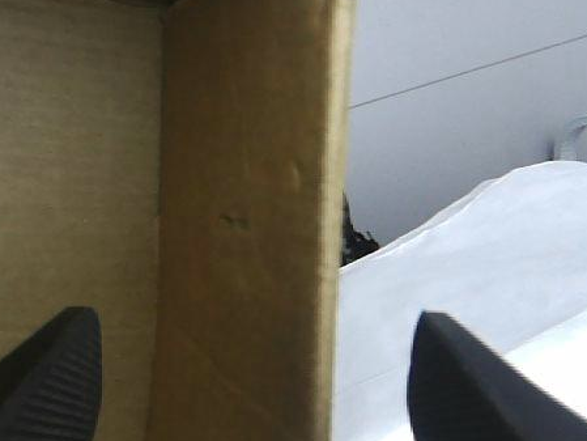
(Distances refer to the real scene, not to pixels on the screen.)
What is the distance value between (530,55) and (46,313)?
1.397 feet

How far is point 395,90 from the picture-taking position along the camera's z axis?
17.46 inches

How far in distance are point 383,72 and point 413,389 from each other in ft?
1.139

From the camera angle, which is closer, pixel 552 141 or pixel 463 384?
pixel 463 384

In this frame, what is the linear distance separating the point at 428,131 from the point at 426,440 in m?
0.362

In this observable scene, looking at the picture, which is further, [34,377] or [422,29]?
[422,29]

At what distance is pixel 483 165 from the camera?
47.9cm

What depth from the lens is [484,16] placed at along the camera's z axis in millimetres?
469

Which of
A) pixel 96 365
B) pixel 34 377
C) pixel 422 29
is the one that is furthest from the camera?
pixel 422 29

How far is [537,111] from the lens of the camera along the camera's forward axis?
1.635ft

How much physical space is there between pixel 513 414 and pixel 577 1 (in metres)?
0.494

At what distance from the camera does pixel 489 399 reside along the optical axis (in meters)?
0.092

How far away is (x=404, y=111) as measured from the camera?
1.467ft

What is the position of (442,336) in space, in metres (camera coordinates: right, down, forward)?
(0.024, 0.019, 0.110)

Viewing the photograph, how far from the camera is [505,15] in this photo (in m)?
0.476

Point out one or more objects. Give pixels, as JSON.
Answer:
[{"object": "raised wall", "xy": [251, 203]}]

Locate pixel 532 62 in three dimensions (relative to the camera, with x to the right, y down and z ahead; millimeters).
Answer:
(178, -119, 493)

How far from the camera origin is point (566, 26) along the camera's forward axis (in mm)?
502
